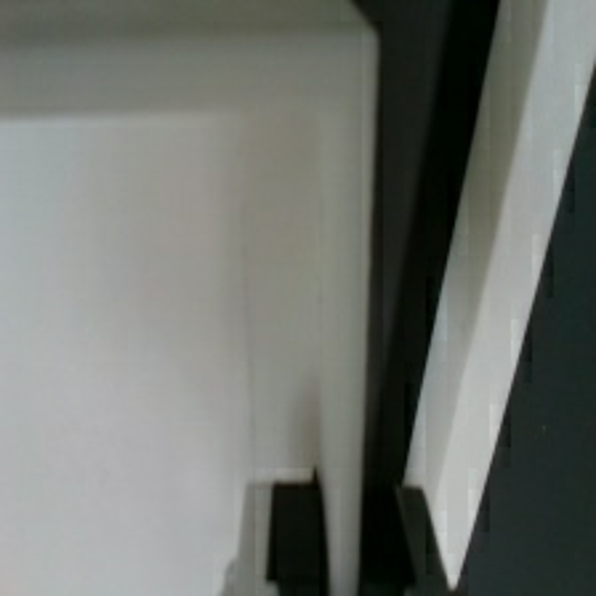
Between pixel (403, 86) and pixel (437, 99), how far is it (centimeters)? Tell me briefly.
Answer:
The distance from pixel (437, 99) to pixel (403, 86) is 1.5 centimeters.
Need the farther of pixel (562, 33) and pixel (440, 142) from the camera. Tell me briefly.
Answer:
Comparing pixel (562, 33) with pixel (440, 142), the object at greater depth is pixel (440, 142).
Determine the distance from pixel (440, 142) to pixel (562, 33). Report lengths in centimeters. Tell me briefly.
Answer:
Taking depth into account, pixel (440, 142) and pixel (562, 33) are 4.6 centimeters apart.
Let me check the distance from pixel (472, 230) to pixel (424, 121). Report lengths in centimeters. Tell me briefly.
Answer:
distance from pixel (472, 230) to pixel (424, 121) is roughly 3.1 centimeters
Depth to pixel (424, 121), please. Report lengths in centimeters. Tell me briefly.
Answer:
Pixel (424, 121) sits 17.0 centimeters from the camera.
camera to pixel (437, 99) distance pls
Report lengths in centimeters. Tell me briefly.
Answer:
The camera sees pixel (437, 99) at a depth of 16.8 centimeters.
